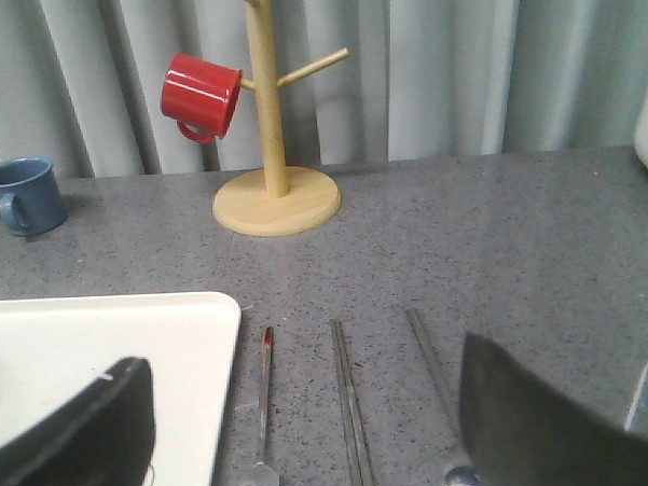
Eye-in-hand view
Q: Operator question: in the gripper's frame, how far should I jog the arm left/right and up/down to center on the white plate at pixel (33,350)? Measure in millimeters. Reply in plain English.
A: The sideways and vertical offset from the gripper's axis to the white plate at pixel (33,350) is 219mm left and 159mm down.
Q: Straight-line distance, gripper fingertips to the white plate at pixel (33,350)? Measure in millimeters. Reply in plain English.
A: Measured at the fingertips, my distance to the white plate at pixel (33,350) is 386mm.
